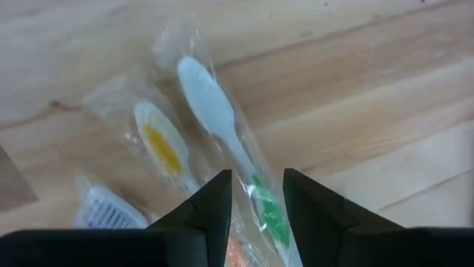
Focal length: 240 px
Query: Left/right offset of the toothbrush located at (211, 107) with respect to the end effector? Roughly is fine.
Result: It comes to 2 cm to the left.
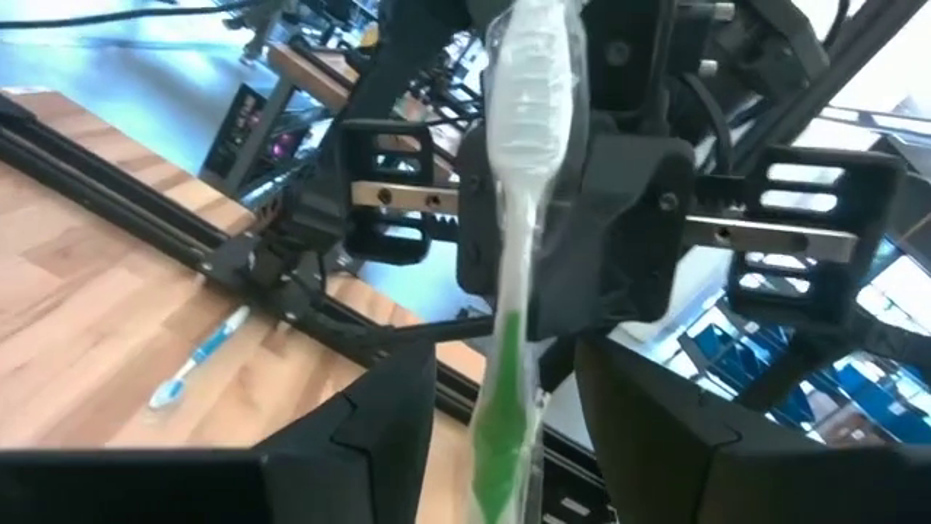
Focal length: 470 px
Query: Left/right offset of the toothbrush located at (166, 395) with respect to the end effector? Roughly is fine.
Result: It comes to 27 cm to the left.
